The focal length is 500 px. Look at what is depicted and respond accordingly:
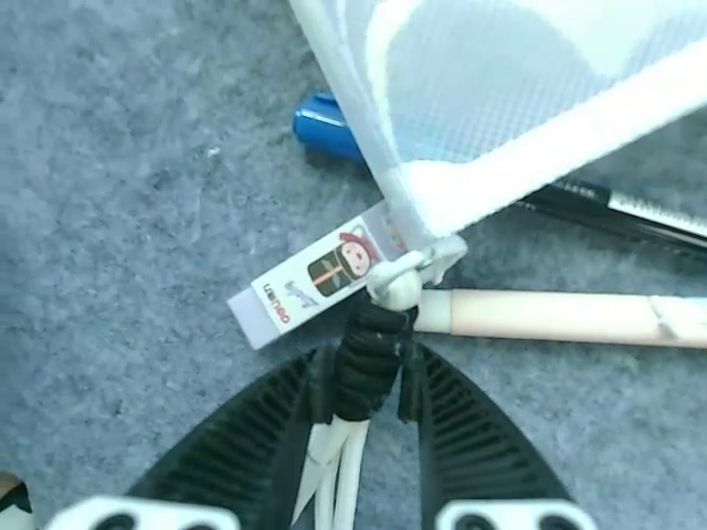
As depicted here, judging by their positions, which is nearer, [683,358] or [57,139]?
[683,358]

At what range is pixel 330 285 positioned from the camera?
12.7 centimetres

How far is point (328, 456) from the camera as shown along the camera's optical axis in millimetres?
126

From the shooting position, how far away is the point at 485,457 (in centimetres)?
8.8

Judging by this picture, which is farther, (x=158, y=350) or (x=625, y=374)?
(x=158, y=350)

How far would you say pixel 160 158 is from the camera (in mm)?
146

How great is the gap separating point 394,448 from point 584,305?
6.6 centimetres

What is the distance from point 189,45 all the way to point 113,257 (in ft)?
0.218

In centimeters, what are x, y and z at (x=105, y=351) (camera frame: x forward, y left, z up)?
(15.6, 8.1, -2.7)

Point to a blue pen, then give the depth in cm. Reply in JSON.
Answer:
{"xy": [325, 123], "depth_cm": 12.7}

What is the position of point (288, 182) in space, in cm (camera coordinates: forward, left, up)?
(14.1, 2.2, 2.3)

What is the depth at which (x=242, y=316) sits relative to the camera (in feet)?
0.432

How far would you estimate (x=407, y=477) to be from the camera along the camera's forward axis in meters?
0.144

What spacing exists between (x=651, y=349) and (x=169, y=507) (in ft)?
0.388

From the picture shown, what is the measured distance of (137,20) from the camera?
0.468ft

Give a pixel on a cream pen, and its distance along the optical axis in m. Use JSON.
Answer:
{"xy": [552, 318], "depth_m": 0.124}

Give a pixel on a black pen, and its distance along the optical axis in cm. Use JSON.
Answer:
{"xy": [620, 210], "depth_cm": 11.9}

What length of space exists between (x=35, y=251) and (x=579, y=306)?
6.29 inches

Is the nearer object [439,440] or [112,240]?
[439,440]

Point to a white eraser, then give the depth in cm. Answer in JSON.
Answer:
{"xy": [314, 288], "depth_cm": 12.8}

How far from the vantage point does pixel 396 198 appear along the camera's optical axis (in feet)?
0.378
